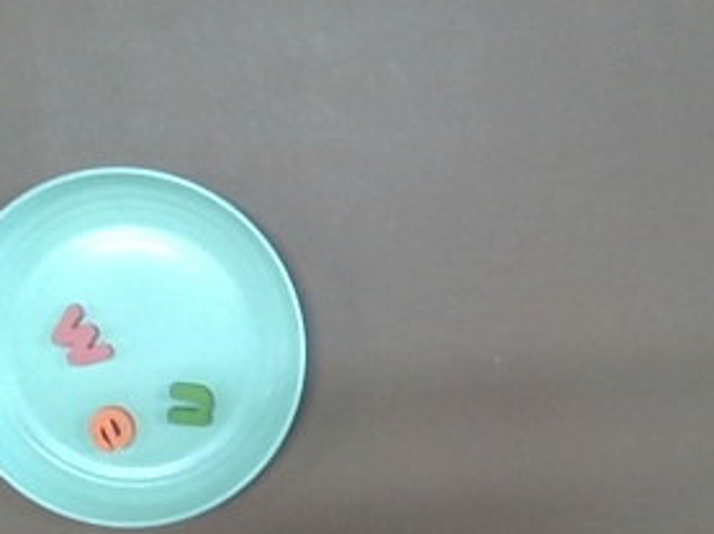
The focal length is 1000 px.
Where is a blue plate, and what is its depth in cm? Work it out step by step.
Position in the image: (121, 322)
Opposite edges: (124, 170), (124, 525)
Size in the image = 525 − 170 = 355 px
Physical size ≈ 19.6 cm
Depth = focal length × physical size ÷ size in the image = 1000 × 19.6 ÷ 355 = 55.2 cm
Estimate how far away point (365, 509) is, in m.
0.578
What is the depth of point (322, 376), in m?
0.566
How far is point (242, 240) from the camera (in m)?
0.538
